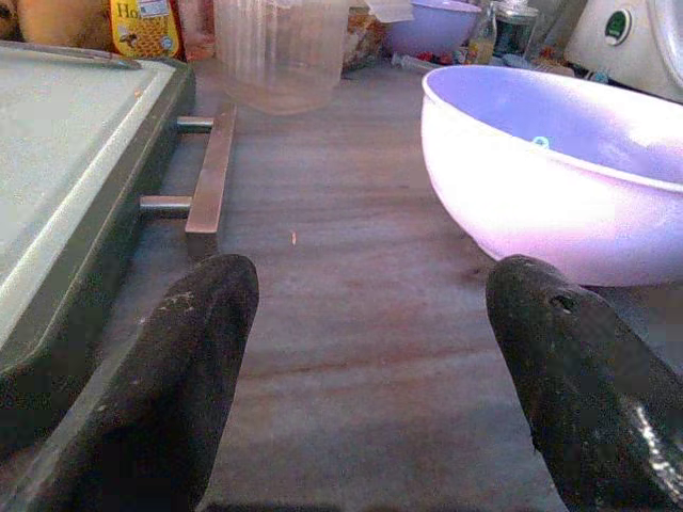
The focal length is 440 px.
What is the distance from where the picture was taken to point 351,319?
0.485 ft

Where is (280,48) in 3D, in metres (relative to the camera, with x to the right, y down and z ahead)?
(-0.043, -0.136, 0.279)

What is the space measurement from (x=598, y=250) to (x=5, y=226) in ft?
0.61

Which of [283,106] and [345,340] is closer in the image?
[345,340]

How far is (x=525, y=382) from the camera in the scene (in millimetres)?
82

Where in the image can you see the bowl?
(555, 160)

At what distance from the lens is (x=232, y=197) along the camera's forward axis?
0.20m

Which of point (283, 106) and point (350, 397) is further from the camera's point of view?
point (283, 106)

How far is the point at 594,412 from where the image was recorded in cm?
6.2

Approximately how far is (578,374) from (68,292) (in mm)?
119

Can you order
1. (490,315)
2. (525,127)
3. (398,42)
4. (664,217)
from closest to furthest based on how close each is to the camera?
1. (490,315)
2. (664,217)
3. (525,127)
4. (398,42)

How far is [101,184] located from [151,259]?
0.108 feet

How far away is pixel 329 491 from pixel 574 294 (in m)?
0.07

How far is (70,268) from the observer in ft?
0.39

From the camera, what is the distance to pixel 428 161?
0.17m

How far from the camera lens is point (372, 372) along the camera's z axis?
5.16 inches

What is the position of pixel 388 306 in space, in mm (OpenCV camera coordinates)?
(15, 18, 156)

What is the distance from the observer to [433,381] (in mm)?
131
